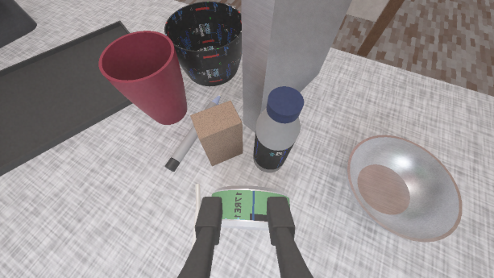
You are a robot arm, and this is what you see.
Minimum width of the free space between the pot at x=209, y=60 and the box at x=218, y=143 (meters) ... 0.093 m
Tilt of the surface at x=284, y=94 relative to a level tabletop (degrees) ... 0°
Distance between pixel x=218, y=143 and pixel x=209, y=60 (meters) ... 0.131 m
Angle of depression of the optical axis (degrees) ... 65°
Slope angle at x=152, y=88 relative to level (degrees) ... 87°
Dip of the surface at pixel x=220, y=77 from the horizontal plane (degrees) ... 78°
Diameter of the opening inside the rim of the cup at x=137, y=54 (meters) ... 0.079 m
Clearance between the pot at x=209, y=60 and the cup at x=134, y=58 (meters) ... 0.016 m
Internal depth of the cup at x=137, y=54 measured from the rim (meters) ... 0.111 m
